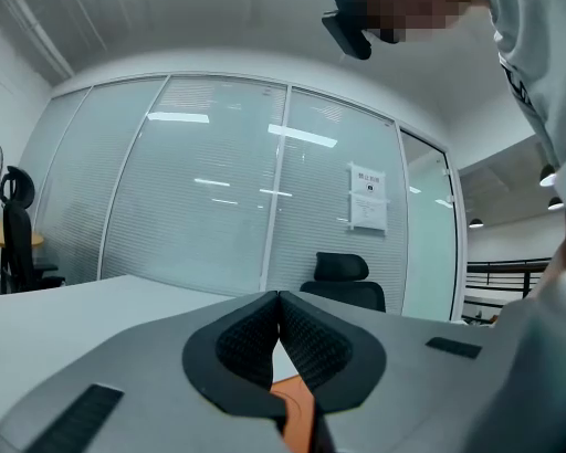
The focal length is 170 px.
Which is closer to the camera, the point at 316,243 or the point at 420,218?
the point at 316,243

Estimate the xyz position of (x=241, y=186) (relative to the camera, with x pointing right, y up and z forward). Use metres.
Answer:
(-0.287, 0.278, 1.114)

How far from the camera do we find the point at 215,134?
1125 millimetres

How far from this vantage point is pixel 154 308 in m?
0.581

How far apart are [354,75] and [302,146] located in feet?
4.767

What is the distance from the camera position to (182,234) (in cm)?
101.0

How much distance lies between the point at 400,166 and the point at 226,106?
5.783 ft

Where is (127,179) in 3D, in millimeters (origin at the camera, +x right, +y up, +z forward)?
(-1198, 338, 973)

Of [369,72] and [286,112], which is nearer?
[286,112]

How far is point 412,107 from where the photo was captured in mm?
1651

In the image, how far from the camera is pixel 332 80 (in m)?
1.430

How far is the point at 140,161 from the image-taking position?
1.003 m

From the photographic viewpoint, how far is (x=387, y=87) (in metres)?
1.605

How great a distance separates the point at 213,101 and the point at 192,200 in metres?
0.922

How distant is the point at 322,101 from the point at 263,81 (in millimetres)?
608

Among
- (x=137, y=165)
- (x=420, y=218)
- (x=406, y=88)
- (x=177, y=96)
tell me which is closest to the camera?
(x=137, y=165)

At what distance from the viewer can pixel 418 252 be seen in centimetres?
140.7

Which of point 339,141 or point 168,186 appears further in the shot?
point 339,141

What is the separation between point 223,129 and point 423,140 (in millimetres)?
2397

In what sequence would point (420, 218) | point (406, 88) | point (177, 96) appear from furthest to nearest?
point (406, 88), point (420, 218), point (177, 96)

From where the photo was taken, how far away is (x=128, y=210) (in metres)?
0.957

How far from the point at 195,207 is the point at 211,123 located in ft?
2.317

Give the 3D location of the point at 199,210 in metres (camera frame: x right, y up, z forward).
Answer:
(-0.560, 0.102, 1.046)
